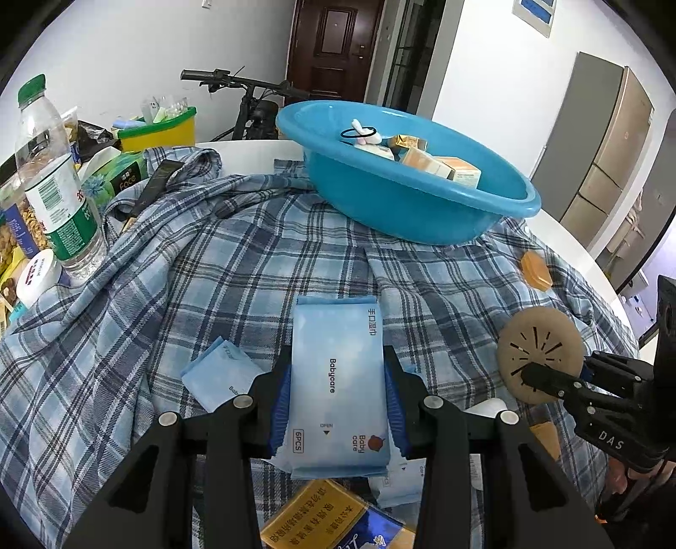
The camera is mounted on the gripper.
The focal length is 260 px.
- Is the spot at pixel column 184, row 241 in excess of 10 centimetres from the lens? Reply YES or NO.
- YES
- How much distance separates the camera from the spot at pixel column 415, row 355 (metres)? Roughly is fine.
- Its depth is about 0.19 metres.
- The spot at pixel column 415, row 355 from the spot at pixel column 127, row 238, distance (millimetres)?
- Approximately 257 millimetres.
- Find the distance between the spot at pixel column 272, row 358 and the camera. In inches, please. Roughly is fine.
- Depth: 7 inches.
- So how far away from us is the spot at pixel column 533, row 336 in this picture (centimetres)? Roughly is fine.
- 15 centimetres, roughly.
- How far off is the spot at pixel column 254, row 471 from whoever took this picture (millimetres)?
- The camera is 120 millimetres from the spot at pixel column 254, row 471.
